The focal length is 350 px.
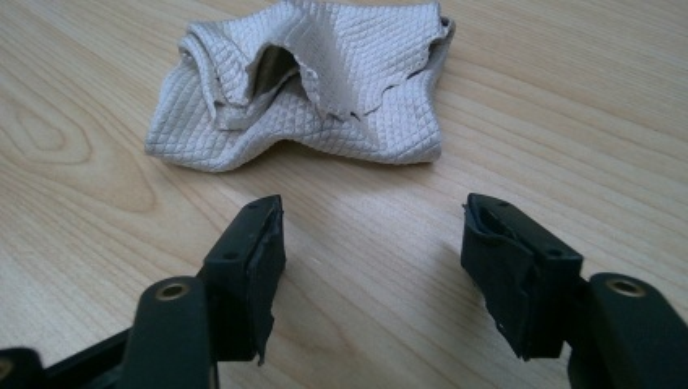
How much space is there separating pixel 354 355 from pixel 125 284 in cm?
7.0

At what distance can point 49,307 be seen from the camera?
0.332 ft

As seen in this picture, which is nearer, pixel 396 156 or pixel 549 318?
pixel 549 318

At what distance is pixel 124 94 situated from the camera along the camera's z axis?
0.146 metres

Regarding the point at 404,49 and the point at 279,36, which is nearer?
the point at 279,36

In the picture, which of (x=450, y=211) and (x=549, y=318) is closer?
(x=549, y=318)

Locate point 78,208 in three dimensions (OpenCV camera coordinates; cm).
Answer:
(-8.9, 0.4, 11.8)

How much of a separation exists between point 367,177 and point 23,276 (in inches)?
4.37

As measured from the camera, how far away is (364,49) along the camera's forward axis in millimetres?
144

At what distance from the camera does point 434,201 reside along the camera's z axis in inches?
4.65

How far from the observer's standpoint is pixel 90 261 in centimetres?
10.8

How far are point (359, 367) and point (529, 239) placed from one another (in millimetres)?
54

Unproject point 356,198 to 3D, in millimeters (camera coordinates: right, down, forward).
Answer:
(5, 1, 119)

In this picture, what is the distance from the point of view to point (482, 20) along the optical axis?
0.561ft

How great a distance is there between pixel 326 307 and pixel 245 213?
37 millimetres

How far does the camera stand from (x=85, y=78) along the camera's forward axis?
151mm

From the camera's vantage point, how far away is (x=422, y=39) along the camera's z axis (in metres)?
0.132
